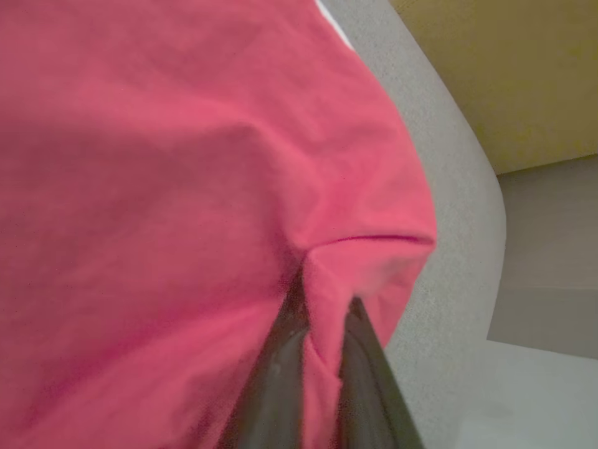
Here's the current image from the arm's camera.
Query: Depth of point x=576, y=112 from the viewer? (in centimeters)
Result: 31.8
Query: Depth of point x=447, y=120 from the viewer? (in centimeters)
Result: 32.0
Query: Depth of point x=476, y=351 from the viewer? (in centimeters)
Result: 28.5
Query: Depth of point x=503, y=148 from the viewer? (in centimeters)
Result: 40.0
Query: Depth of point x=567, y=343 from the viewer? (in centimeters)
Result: 42.4
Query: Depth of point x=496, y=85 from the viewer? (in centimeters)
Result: 34.0
